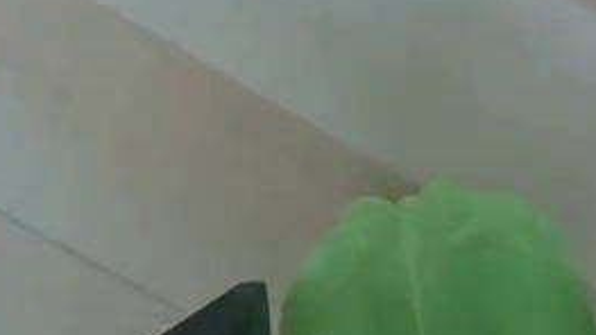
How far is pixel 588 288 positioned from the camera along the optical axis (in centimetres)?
13.6

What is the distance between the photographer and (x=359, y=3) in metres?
0.132

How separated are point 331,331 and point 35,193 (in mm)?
70

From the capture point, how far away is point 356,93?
135 mm

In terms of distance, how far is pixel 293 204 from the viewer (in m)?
0.139

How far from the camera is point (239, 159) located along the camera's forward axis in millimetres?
139

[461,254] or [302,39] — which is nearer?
[461,254]

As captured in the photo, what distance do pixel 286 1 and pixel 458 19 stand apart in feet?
0.102

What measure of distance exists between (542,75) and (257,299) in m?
0.068

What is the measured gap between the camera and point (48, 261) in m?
0.146

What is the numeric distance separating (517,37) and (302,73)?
40mm

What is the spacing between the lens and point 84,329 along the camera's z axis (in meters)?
0.147

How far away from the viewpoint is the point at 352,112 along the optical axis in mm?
136

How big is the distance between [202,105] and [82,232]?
0.111 ft

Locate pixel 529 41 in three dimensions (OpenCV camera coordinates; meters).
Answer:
(0.042, -0.023, 0.130)

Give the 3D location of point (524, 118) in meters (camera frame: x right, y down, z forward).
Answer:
(0.042, -0.009, 0.133)

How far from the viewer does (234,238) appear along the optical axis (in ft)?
0.465

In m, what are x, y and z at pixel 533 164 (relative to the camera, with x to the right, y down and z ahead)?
(0.044, -0.001, 0.134)

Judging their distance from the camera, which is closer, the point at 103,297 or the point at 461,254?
the point at 461,254

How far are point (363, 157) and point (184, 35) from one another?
39 millimetres
